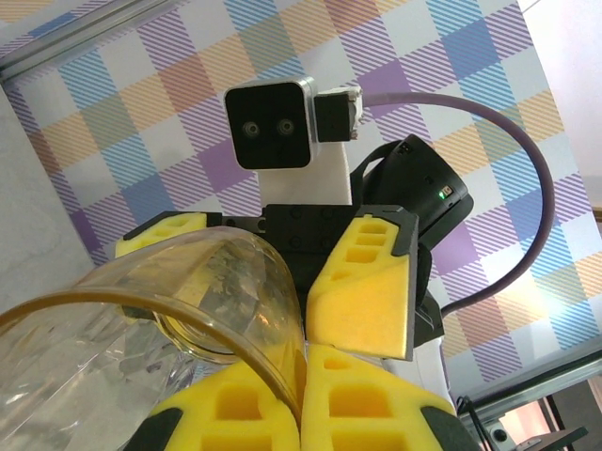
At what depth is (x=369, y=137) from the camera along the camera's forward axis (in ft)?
2.42

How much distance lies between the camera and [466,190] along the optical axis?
23.9 cm

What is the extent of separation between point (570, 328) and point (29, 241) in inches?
40.97

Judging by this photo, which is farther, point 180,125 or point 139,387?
point 180,125

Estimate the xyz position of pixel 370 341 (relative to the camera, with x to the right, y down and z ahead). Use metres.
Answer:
(0.022, 0.035, 0.111)

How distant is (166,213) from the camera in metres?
0.19

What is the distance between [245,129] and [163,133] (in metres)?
0.62

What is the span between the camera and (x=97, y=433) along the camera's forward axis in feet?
0.35

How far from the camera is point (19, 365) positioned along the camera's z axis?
0.09m

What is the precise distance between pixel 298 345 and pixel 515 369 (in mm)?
903

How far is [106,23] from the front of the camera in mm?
685

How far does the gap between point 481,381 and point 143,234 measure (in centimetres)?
86.1

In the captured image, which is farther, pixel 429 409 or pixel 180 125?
pixel 180 125

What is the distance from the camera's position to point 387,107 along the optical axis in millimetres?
728

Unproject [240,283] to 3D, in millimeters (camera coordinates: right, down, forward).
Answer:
(-13, 13, 86)

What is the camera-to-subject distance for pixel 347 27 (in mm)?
709

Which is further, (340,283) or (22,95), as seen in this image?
(22,95)

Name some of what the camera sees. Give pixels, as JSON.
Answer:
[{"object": "yellowish clear cup", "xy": [141, 310]}]
